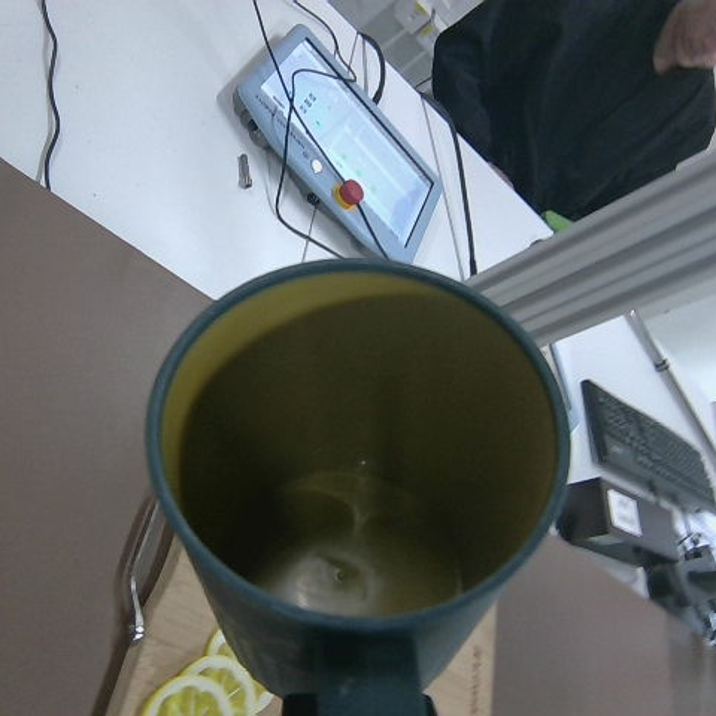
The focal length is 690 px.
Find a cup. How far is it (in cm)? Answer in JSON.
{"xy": [355, 464], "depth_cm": 18.6}
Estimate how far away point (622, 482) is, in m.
1.153
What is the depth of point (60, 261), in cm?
45.7
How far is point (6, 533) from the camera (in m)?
0.378
